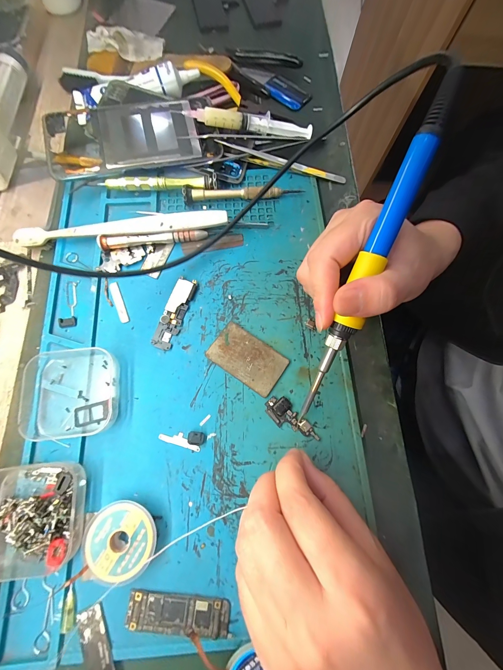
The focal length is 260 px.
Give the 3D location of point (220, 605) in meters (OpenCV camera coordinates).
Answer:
(-0.020, 0.174, 0.168)

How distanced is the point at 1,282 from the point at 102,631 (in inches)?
10.74

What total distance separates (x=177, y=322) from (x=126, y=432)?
0.09 meters

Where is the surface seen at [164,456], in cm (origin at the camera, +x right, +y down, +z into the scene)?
(-6.4, 9.1, 19.5)

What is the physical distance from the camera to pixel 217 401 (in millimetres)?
206

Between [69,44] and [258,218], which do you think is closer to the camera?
[258,218]

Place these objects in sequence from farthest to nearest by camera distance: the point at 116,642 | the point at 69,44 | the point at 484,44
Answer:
the point at 484,44
the point at 69,44
the point at 116,642

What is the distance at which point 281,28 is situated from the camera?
1.113 ft

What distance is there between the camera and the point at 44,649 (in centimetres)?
16.1

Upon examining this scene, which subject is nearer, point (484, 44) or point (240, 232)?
point (240, 232)

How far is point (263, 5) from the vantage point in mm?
339

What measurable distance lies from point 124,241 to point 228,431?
0.609ft

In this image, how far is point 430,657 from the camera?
13.0cm

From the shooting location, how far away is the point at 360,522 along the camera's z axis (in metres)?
0.16

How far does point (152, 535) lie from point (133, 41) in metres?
0.49

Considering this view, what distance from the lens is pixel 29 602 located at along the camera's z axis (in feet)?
0.56

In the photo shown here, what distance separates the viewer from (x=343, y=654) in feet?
0.36

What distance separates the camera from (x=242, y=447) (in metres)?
0.20

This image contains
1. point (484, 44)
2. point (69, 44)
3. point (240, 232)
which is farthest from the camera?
point (484, 44)

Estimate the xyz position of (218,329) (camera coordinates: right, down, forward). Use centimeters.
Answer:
(-2.8, -0.4, 22.3)

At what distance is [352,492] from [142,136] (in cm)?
35.9

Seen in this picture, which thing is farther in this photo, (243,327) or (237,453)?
(243,327)

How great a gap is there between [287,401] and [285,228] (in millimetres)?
160
